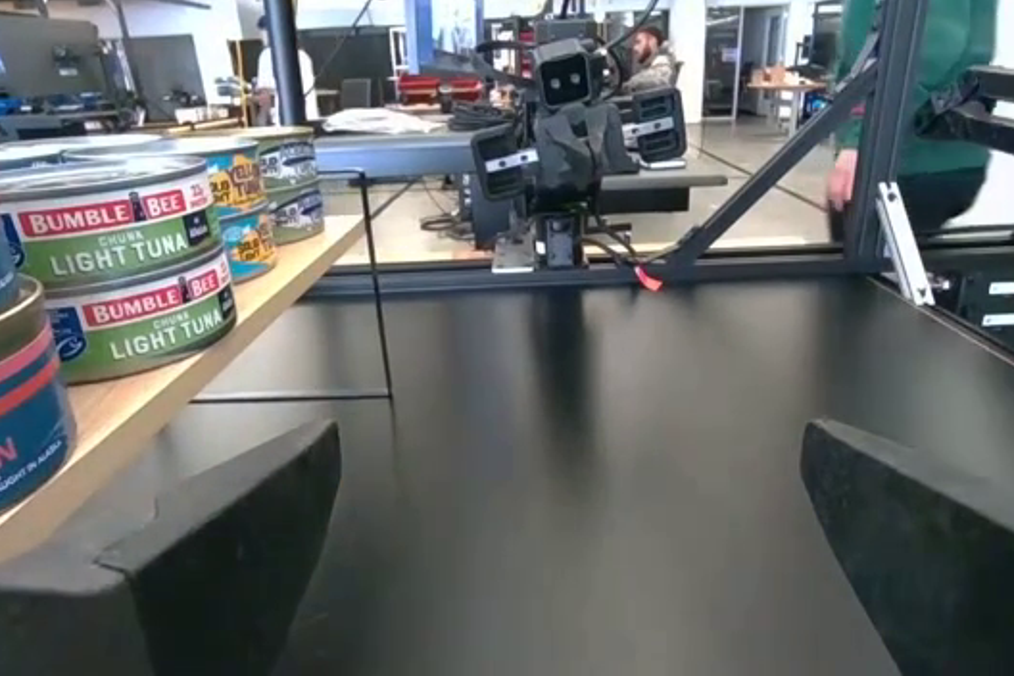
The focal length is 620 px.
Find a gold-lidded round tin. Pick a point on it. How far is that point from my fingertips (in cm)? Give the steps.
Where the fingertips would meet: pixel (575, 445), depth ≈ 11.0 cm
Gold-lidded round tin: pixel (139, 321), depth ≈ 21.2 cm
Forward = object depth - fingertip depth = 21.2 - 11.0 = 10.2 cm
Right of the fingertips ≈ -14.0 cm
Down from the fingertips ≈ -2.4 cm
Straight-line distance = sqrt(forward^2 + right^2 + down^2) = sqrt(10.2^2 + (-14.0)^2 + (-2.4)^2) = 17.5 cm
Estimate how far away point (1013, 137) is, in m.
0.688
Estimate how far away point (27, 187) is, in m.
0.189
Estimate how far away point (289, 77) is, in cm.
102.1
